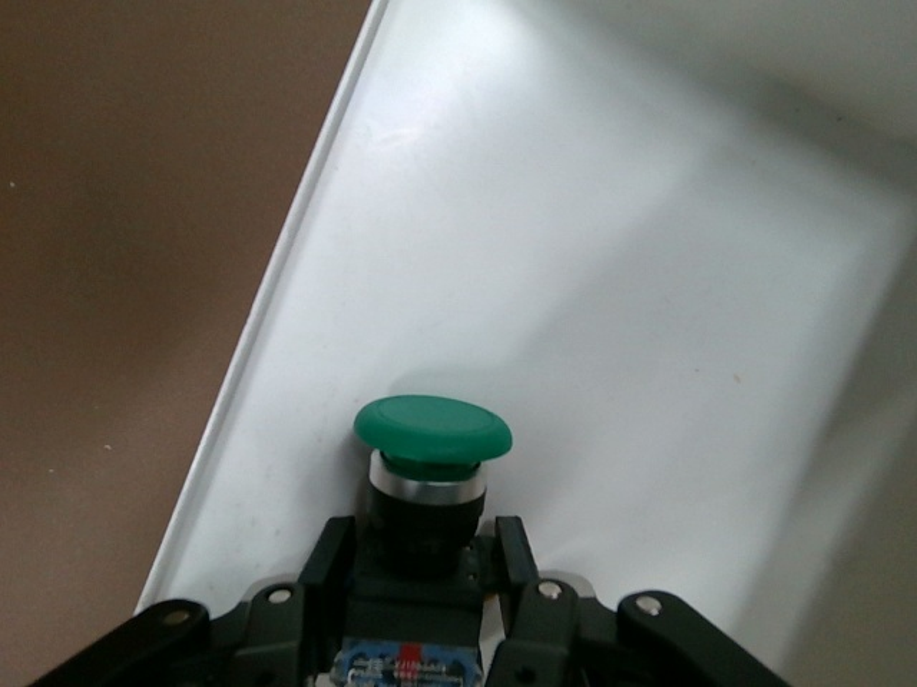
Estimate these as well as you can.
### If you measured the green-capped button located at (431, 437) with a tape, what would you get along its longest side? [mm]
approximately 41 millimetres

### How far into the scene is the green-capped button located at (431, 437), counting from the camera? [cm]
approximately 13.9 centimetres

